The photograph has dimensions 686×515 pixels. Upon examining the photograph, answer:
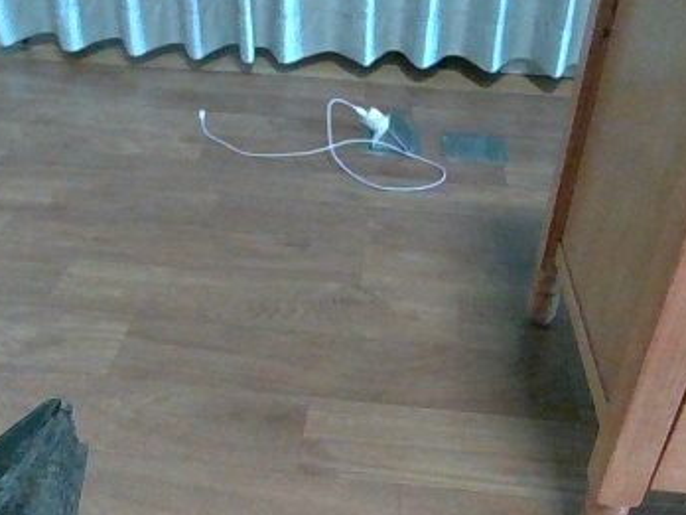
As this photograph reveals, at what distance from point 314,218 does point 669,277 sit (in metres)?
0.785

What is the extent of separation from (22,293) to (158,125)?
59.9cm

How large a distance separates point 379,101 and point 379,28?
0.700ft

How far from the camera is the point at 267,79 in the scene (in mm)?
1812

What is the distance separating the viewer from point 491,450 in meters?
0.856

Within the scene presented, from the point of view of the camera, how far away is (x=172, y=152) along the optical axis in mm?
1460

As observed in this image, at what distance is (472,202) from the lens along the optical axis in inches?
53.41

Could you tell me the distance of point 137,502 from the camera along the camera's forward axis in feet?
2.525

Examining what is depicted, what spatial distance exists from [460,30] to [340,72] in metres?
0.299

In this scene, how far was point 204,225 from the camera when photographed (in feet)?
4.045

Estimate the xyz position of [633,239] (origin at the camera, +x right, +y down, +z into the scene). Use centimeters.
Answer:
(23.9, -1.4, 65.5)

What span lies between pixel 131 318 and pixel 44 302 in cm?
12.6

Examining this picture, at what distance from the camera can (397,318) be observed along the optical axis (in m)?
1.056

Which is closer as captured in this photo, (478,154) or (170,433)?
(170,433)

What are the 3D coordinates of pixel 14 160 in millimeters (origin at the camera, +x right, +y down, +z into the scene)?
(-589, -173, 1392)

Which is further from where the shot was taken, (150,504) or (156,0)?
(156,0)

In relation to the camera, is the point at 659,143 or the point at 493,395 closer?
the point at 659,143

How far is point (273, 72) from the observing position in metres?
1.850

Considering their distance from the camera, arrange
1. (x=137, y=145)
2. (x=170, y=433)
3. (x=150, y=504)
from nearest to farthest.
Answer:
(x=150, y=504) → (x=170, y=433) → (x=137, y=145)

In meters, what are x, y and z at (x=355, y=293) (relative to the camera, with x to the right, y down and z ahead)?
(0.017, 0.050, 1.101)

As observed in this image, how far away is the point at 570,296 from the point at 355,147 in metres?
0.721

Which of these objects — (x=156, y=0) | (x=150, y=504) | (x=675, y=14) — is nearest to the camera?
(x=675, y=14)

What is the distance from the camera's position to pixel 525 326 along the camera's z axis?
1.054 metres
